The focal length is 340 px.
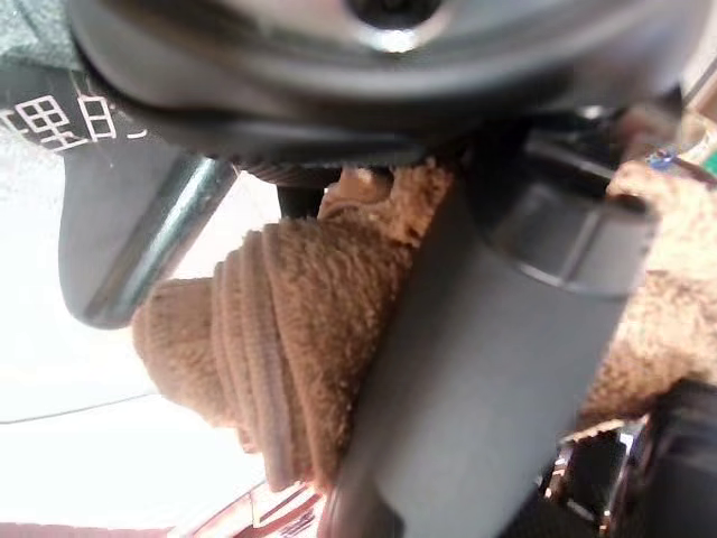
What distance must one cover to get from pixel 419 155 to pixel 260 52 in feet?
0.10

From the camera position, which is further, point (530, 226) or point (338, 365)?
point (338, 365)

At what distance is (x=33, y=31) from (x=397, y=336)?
0.19 m

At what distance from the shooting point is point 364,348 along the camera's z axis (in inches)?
3.23

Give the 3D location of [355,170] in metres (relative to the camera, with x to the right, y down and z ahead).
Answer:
(-0.004, -0.026, 0.079)

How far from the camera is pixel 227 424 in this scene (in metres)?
0.09

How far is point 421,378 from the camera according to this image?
0.07 m

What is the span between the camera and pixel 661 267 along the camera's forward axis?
78 millimetres

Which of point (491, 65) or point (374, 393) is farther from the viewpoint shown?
point (374, 393)

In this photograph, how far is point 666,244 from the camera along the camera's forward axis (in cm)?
7.5

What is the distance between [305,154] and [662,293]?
0.280 feet

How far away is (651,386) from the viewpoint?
85 mm

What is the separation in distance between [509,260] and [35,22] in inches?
7.97

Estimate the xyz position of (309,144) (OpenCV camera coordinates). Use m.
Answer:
(-0.011, -0.024, 0.060)

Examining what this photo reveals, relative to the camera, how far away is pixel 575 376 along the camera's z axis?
62 millimetres

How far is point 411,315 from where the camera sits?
7.2 cm

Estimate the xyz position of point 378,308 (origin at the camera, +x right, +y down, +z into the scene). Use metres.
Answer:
(0.001, 0.007, 0.082)

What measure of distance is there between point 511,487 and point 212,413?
0.07 meters

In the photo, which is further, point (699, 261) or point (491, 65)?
point (699, 261)

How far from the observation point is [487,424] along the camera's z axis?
0.210ft

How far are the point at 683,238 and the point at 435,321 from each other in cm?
6.0
